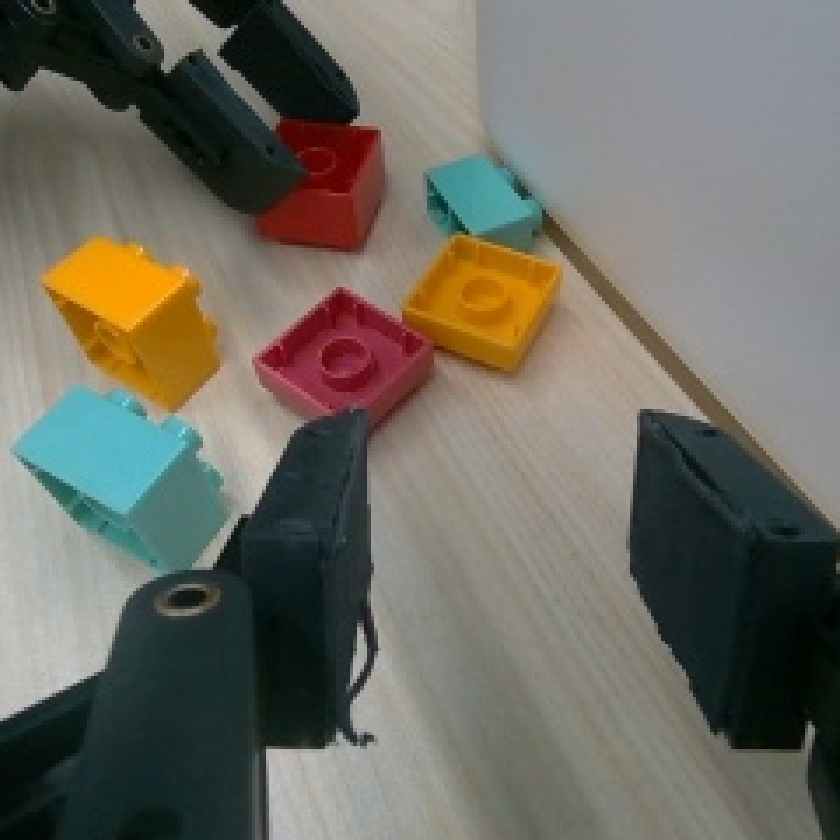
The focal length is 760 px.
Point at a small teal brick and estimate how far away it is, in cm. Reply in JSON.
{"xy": [113, 463], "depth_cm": 14.7}
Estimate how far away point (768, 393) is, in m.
0.159
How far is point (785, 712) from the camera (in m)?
0.074
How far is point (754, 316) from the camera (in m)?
0.154
